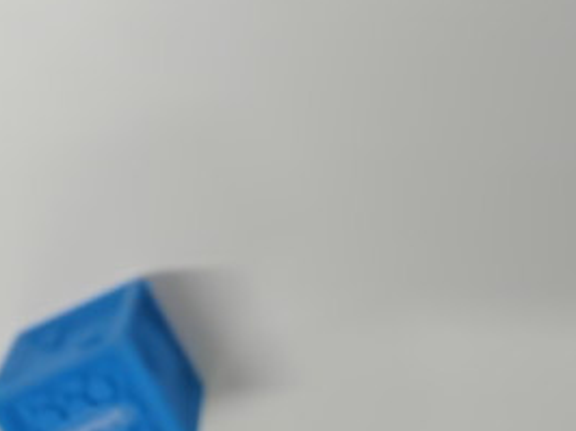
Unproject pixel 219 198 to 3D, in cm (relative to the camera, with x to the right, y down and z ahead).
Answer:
(-2.5, -0.6, 40.0)

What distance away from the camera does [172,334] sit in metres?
0.41

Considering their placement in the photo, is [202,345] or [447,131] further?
[202,345]

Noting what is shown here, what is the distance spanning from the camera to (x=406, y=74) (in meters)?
0.39

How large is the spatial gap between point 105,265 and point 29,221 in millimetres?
32

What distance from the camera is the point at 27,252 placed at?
40.7 cm

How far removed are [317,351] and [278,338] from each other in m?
0.02

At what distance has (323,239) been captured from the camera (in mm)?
405

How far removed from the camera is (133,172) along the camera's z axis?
1.302ft

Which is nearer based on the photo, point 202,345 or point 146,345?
point 146,345

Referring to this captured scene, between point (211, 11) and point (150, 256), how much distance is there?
94 mm

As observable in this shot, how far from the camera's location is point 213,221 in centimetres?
40.3

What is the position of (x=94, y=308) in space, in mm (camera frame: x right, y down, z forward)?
(-71, 34, 405)

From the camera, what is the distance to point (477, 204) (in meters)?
0.40

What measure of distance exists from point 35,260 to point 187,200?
0.06 m

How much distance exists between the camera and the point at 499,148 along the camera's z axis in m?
0.39

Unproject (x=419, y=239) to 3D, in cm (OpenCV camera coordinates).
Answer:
(4.9, 0.9, 40.5)

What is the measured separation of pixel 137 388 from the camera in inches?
14.56

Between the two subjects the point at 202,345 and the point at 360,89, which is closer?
the point at 360,89

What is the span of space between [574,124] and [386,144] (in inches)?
2.66

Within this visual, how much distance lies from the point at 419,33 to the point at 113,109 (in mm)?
111
